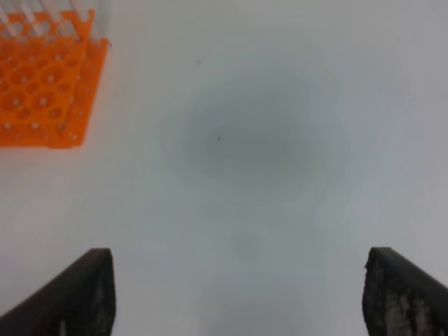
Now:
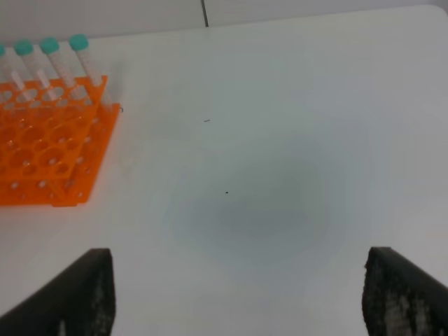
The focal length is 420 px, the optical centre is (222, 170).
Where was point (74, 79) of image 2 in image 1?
[60, 13]
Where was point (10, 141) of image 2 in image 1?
[0, 81]
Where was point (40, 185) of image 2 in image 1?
[34, 126]
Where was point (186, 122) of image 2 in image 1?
[178, 61]
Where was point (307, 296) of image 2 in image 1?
[293, 238]
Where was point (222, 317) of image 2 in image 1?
[215, 256]
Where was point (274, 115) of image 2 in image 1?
[268, 55]
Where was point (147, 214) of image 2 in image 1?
[142, 158]
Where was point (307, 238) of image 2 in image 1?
[295, 184]
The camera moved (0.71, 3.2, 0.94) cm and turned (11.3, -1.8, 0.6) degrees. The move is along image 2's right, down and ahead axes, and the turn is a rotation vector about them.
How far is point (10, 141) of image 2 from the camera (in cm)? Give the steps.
In image 1: (0, 81)
Lens distortion: small
Without the rotation = (0, 81) rotated by (-11.3, 1.8, -0.6) degrees = (21, 168)
Disparity in y = 168 - 141 = 27 px
Pixels from centre = 168 - 170 = -2 px
Depth = (focal length · move down - pixels from centre · move ahead) / disparity = (420 · 3.2 - (-2) · 0.94) / 27 = (1344 - (-1.88)) / 27 = 1345.88 / 27 = 49.8 cm
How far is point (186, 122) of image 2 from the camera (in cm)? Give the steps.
In image 1: (178, 61)
Lens distortion: small
Without the rotation = (178, 61) rotated by (-11.3, 1.8, -0.6) degrees = (192, 147)
Disparity in y = 147 - 122 = 25 px
Pixels from centre = 147 - 170 = -23 px
Depth = (focal length · move down - pixels from centre · move ahead) / disparity = (420 · 3.2 - (-23) · 0.94) / 25 = (1344 - (-21.62)) / 25 = 1365.62 / 25 = 54.6 cm
